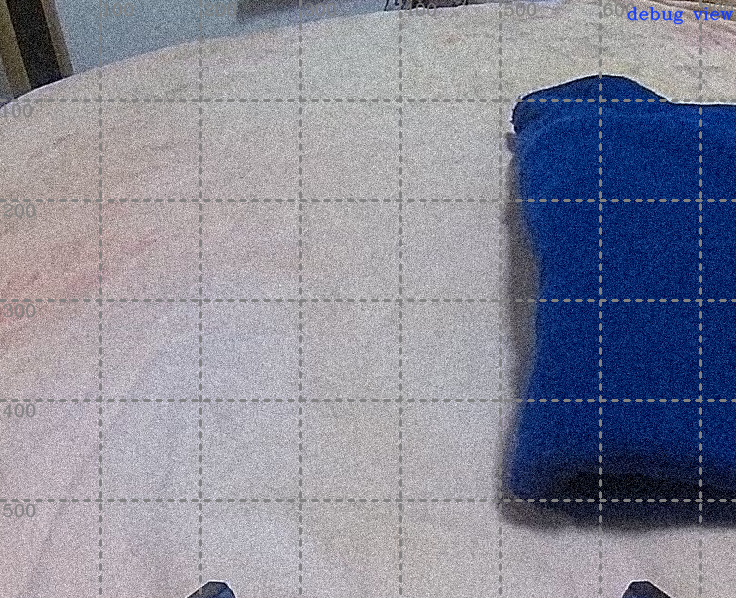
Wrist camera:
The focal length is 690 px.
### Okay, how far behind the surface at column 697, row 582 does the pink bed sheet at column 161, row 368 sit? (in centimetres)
10.5 cm

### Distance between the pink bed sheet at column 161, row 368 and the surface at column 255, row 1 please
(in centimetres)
141.0 cm

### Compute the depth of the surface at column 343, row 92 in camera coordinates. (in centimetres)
50.5 cm

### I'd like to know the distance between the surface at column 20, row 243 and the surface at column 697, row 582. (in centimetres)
38.4 cm

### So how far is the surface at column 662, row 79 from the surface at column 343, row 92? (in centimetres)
23.7 cm

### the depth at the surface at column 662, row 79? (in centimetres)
46.6 cm

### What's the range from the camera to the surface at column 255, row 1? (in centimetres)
145.3 cm

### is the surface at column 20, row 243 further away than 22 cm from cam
yes

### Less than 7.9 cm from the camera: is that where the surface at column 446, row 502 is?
no

